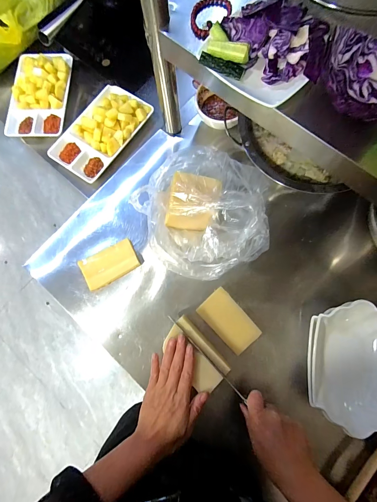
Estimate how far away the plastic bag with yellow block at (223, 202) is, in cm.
46.3
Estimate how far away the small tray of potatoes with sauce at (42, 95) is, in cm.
64.0
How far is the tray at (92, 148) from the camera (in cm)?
60.7
